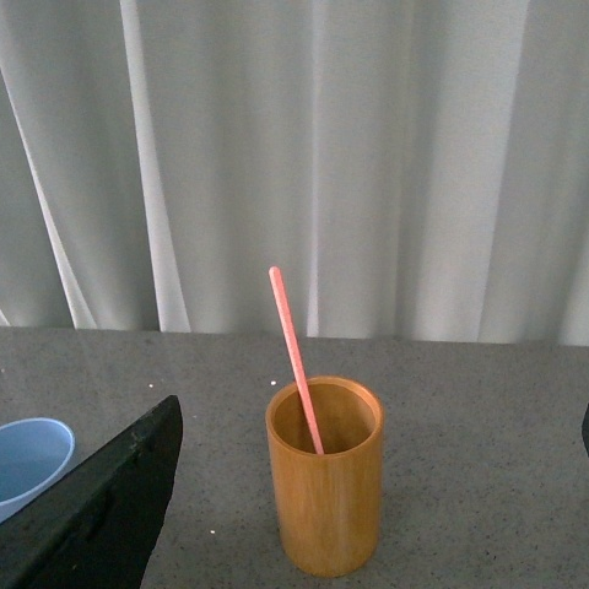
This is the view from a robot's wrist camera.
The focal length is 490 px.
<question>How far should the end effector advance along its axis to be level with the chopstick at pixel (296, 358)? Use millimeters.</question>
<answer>214mm or so.</answer>
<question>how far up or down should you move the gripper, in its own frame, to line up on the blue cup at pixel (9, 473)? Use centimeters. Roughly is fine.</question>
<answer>Move 23cm down.</answer>
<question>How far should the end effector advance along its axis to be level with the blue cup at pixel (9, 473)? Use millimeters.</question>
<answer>178mm or so.</answer>
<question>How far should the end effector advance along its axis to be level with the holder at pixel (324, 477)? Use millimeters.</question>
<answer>139mm or so.</answer>
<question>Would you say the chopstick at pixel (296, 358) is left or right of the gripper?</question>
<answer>Easy: left.</answer>
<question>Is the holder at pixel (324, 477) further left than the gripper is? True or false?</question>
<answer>True</answer>
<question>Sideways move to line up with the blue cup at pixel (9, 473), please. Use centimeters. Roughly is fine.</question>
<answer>That's 26cm to the left.</answer>
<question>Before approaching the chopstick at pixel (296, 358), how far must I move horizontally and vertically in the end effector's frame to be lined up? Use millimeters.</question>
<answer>It's 36mm to the left and 147mm down.</answer>
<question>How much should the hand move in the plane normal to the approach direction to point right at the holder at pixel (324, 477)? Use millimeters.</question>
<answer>Move 14mm to the left and 186mm down.</answer>
